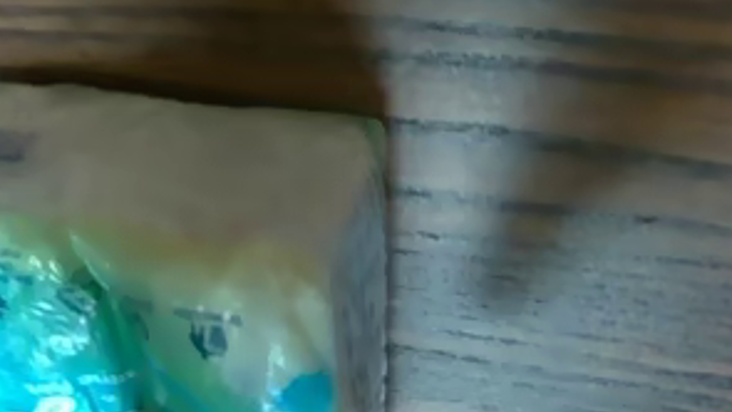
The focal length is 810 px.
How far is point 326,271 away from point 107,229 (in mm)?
21

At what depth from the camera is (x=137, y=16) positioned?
8.5cm

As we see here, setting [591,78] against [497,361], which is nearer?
[591,78]

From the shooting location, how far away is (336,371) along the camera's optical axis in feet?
0.26

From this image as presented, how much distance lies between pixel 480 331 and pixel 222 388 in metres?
0.04

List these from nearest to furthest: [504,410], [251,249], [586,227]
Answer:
[251,249] → [586,227] → [504,410]

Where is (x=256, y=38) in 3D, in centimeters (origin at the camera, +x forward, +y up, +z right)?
(8.5, 1.8, -1.2)

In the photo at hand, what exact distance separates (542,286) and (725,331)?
23 millimetres

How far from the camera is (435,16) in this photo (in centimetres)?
8.0

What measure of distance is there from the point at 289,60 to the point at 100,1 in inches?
0.84

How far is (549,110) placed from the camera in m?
0.09

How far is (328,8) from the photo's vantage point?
0.08 m

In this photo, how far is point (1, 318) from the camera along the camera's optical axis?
0.264 ft

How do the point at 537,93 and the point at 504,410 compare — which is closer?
the point at 537,93

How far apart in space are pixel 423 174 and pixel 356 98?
0.041 ft

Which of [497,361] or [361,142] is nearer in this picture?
[361,142]

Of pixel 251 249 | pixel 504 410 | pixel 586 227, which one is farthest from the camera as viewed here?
pixel 504 410

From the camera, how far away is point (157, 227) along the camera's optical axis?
74mm

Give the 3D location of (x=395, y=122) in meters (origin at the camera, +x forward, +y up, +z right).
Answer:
(0.089, 0.009, 0.003)

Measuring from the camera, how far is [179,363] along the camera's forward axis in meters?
0.08

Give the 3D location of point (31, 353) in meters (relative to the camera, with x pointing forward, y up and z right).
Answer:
(0.083, -0.015, -0.035)

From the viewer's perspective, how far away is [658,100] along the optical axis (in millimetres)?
82

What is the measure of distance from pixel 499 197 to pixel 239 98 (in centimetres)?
3.2
